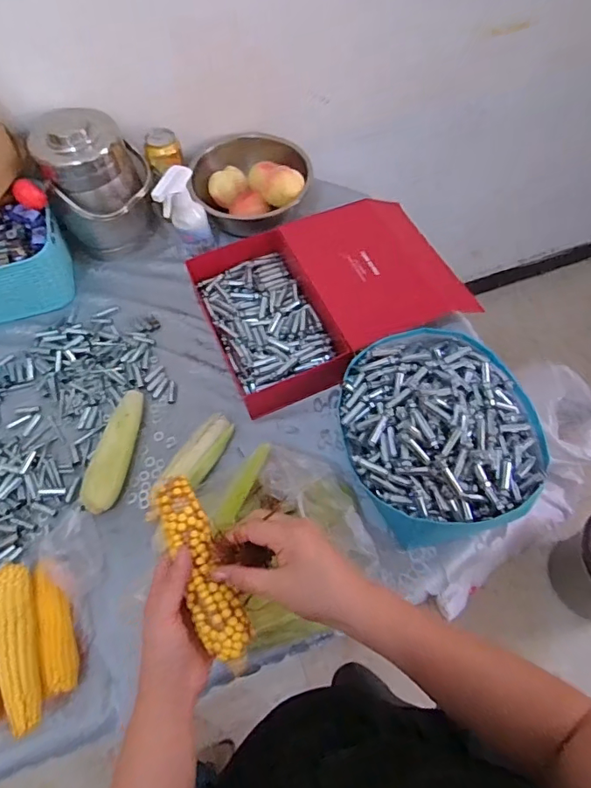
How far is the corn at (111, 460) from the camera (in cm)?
76.4
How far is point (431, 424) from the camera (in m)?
0.659
